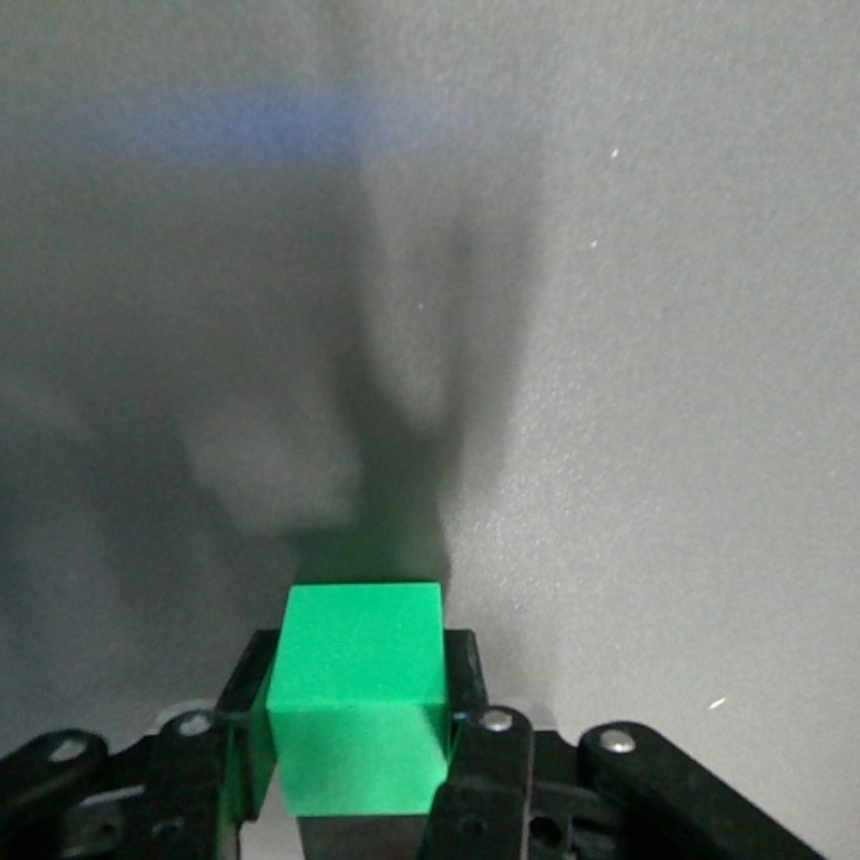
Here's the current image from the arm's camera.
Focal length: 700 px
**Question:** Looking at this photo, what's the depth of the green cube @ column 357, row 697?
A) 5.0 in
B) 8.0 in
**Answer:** A

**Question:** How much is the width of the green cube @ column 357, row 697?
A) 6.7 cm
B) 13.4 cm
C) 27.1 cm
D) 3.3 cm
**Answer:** D

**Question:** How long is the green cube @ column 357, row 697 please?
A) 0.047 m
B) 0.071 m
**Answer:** A

